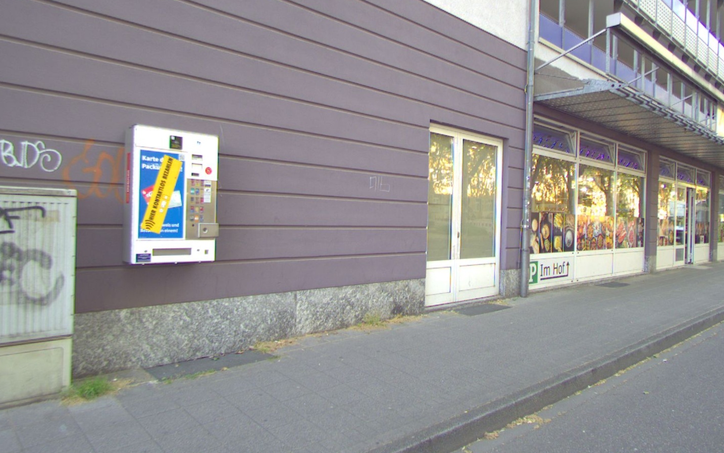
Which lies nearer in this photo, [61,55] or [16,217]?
[16,217]

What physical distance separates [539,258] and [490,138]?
95.7 inches

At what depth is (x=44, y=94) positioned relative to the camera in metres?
3.60

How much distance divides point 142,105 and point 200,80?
0.56 metres

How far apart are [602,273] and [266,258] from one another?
832 cm

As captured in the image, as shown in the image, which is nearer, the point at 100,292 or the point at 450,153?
the point at 100,292

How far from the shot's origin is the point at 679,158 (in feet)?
46.1

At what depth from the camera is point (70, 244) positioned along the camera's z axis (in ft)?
12.1

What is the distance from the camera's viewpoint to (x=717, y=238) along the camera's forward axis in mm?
16653

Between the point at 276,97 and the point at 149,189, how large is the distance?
5.38ft

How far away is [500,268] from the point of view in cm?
792

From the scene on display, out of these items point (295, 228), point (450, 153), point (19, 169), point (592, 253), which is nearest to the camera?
point (19, 169)

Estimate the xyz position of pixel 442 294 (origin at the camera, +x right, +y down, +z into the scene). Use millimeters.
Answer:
(1116, 914, 6981)

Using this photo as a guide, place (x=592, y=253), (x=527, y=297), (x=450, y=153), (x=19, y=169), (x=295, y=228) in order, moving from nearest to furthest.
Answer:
(x=19, y=169)
(x=295, y=228)
(x=450, y=153)
(x=527, y=297)
(x=592, y=253)

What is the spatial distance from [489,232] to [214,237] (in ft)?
15.2

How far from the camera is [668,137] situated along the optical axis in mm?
11809

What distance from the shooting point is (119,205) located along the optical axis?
3998 mm

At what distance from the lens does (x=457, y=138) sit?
7070 millimetres

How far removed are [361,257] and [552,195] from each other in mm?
21318

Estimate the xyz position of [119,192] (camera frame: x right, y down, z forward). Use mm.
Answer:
(-1909, -261, 3987)

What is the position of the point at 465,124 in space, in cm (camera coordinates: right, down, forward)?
(148, -140, 712)

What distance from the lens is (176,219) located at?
402 cm

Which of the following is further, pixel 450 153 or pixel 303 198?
pixel 450 153
